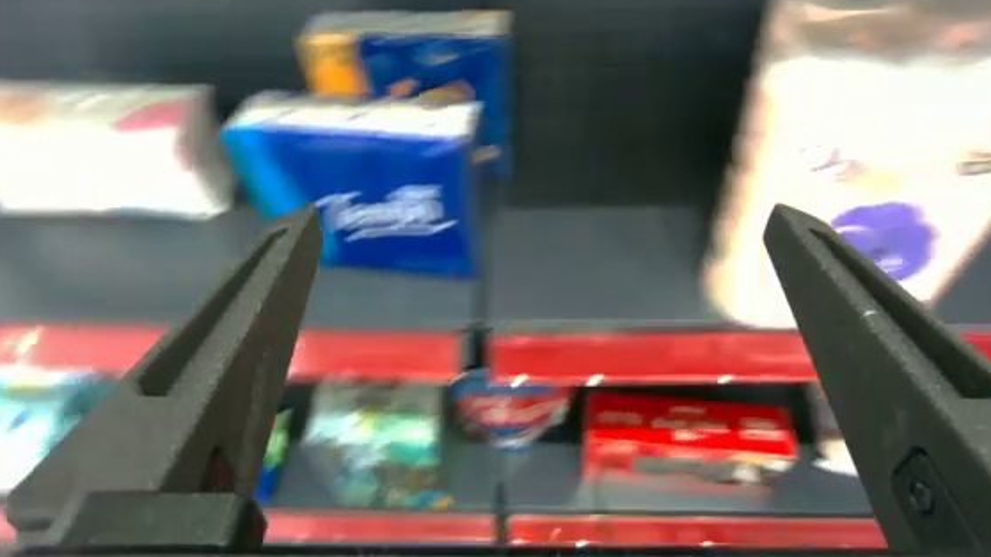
Query: Quick check: width of the blue tissue pack at <359, 158> (inches)?
Result: 6.6 in
Query: Looking at this photo, what's the depth of the blue tissue pack at <359, 158> (inches)?
Result: 15.4 in
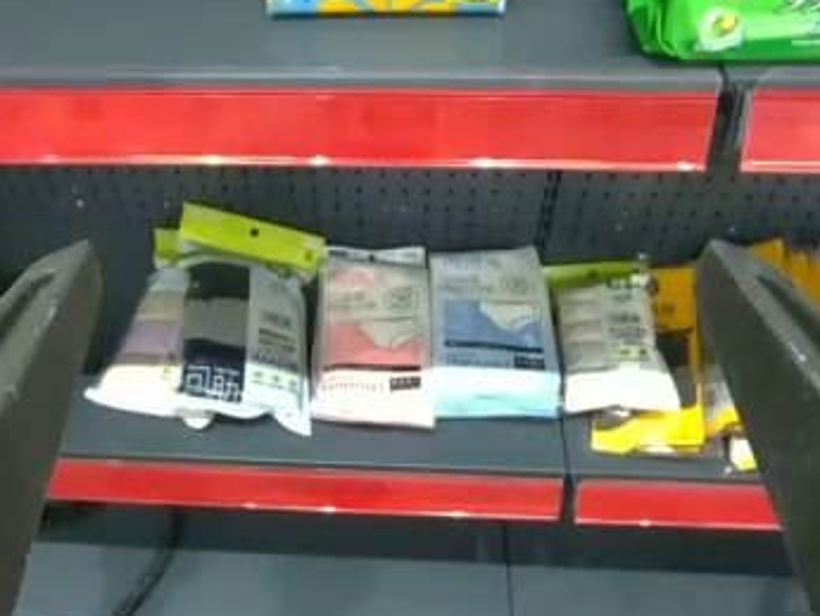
Query: Quick check: width of the white pack at <374, 281> (inches)?
Result: 4.4 in
Query: Looking at this photo, what's the depth of the white pack at <374, 281> (inches)?
Result: 32.4 in
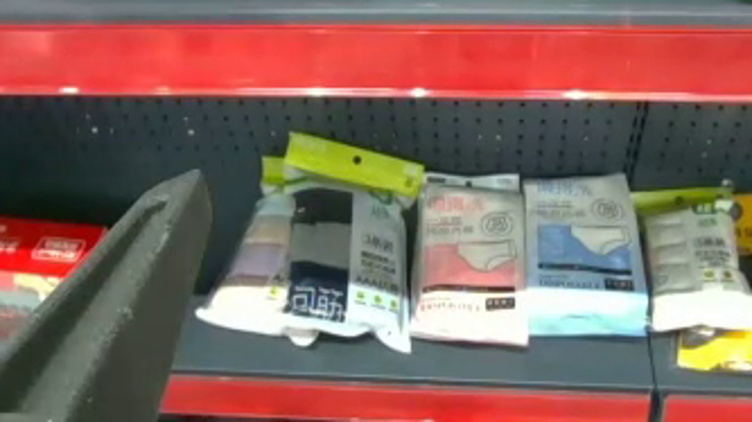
Query: Looking at this photo, what's the depth of the white pack at <470, 208> (inches)?
Result: 32.3 in
